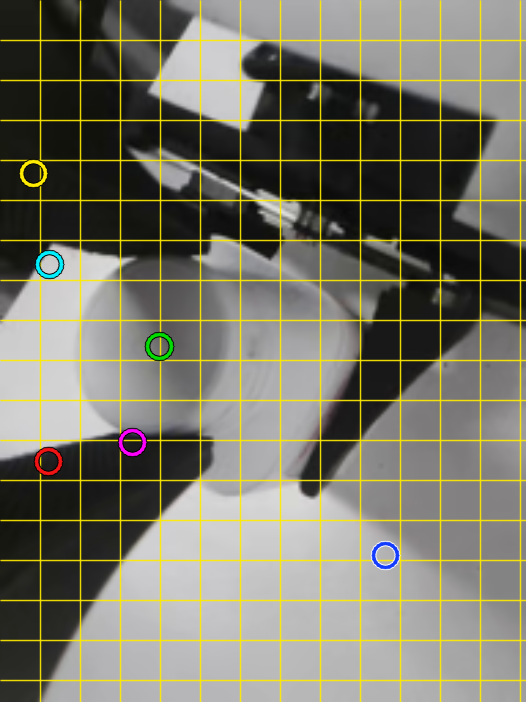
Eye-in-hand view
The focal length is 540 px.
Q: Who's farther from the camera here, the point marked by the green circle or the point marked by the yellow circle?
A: the point marked by the green circle
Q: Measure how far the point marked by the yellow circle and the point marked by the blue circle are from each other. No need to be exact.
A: 18 centimeters
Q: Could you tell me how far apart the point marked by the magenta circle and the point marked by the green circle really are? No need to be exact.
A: 2 centimeters
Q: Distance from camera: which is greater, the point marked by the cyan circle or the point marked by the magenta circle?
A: the point marked by the cyan circle
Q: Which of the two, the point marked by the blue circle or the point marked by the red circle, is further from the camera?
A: the point marked by the blue circle
